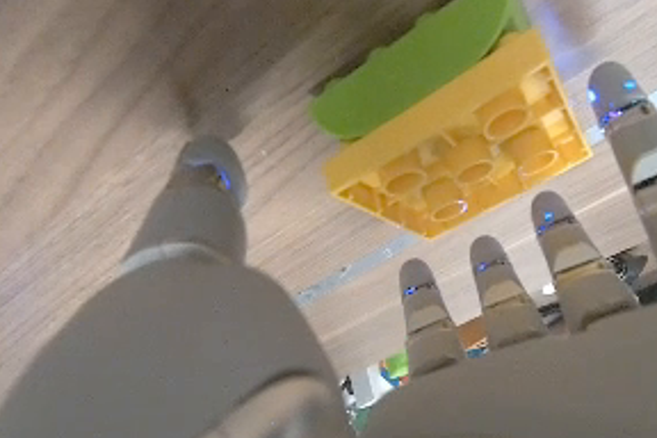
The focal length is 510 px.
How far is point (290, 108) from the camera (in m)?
0.155
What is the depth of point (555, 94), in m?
0.132
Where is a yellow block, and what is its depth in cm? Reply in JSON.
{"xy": [484, 140], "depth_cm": 14.7}
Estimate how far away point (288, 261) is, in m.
0.254
